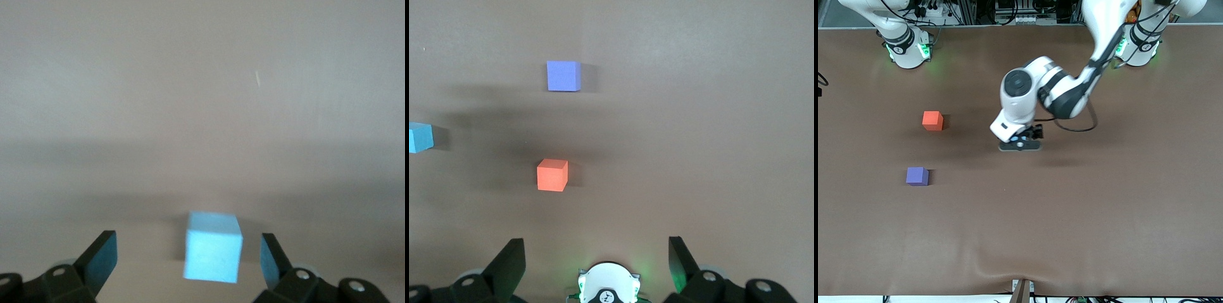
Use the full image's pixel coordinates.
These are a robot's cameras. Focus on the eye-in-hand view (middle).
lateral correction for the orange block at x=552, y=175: left by 13.1 centimeters
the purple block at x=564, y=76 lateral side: left
